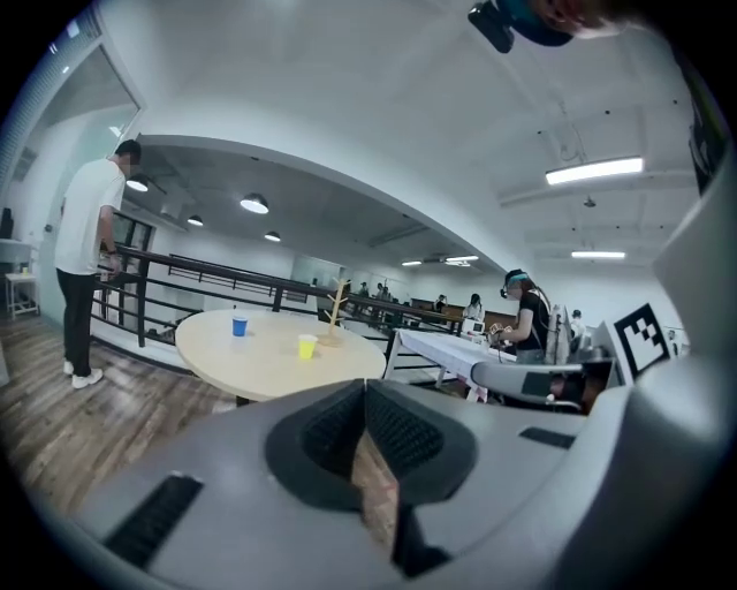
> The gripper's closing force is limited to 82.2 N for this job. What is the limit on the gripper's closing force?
82.2 N
> Say the depth of the point at (464, 184). Report lengths in centimetres.
about 234 cm
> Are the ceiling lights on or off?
They are on.
> Which is closer: the blue cup @ (238, 328), the point at (415, 169)?
the blue cup @ (238, 328)
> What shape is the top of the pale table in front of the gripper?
The tabletop is rounded.
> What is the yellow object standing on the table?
It is a yellow cup.
> For the log: distance between the blue cup @ (238, 328) and the point at (464, 184)? Report lengths in centimetres.
about 334 cm
